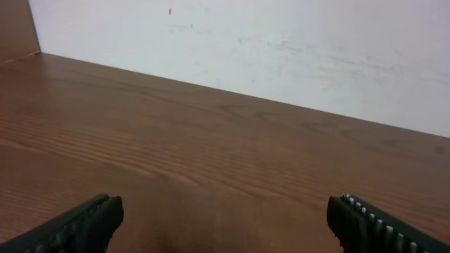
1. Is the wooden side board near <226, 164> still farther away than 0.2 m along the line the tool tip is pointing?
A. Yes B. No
A.
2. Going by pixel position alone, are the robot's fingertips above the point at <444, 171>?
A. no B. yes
A.
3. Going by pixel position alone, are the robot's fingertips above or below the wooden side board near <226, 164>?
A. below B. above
A.
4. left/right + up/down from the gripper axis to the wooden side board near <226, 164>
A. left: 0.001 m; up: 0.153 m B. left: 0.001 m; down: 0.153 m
B.
